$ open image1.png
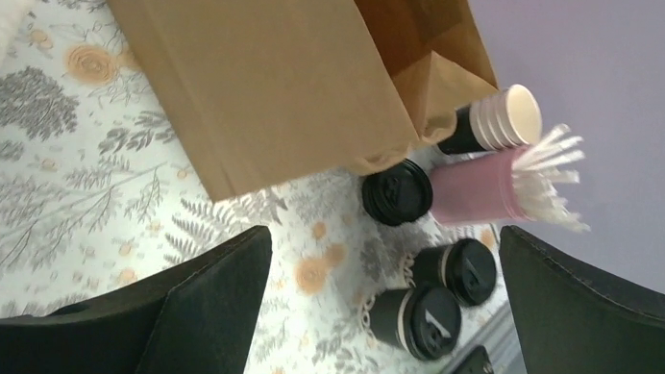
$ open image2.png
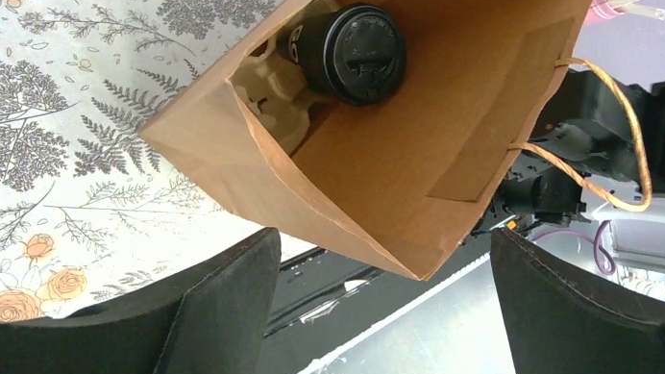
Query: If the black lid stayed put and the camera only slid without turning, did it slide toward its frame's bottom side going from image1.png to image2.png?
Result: yes
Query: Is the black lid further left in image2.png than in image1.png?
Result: yes
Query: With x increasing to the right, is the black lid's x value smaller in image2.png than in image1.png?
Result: yes
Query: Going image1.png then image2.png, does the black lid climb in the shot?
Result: yes
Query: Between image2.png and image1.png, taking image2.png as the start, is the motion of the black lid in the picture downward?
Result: yes
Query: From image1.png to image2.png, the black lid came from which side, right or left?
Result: right
